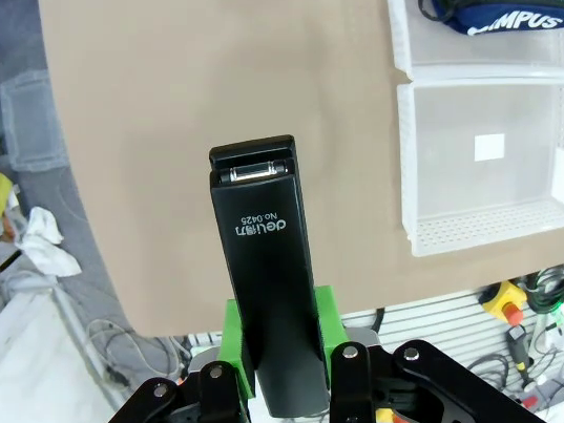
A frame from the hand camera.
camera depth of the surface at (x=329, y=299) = 5.4 inches
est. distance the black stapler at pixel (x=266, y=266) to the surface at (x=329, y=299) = 1.2 inches
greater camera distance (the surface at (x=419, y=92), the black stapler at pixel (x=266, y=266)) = the surface at (x=419, y=92)
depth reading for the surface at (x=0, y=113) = 48.5 inches
